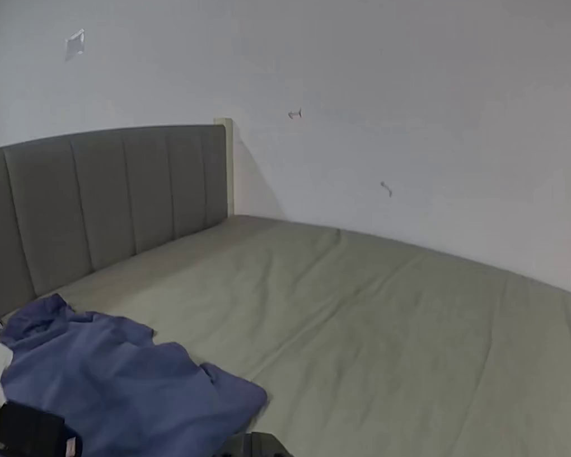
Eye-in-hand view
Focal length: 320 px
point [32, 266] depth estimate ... 55.0 cm
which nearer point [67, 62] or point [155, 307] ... Point [155, 307]
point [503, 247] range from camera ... 88.6 cm
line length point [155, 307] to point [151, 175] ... 45.8 cm
